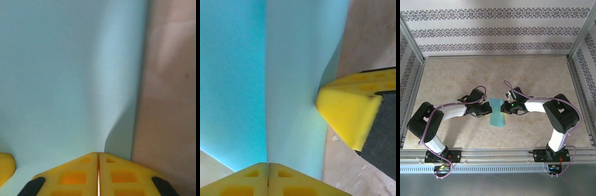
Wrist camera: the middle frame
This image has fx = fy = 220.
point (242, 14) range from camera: 9.0 centimeters
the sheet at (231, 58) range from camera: 9.3 centimeters
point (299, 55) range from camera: 12.2 centimeters
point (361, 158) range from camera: 22.9 centimeters
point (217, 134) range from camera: 9.9 centimeters
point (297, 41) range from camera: 11.8 centimeters
